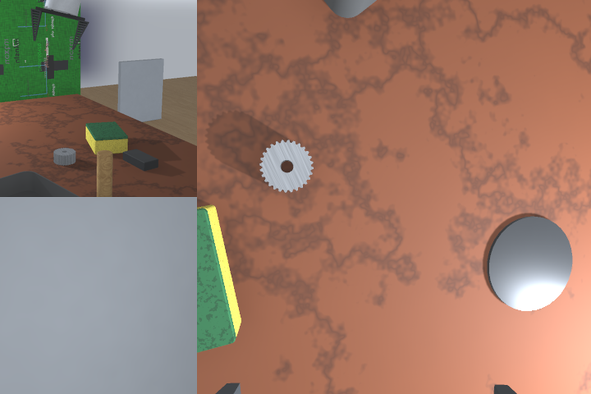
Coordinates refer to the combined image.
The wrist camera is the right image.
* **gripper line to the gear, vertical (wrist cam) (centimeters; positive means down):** -5
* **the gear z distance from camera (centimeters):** 29
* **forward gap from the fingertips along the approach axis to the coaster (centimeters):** 26
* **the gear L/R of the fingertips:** left
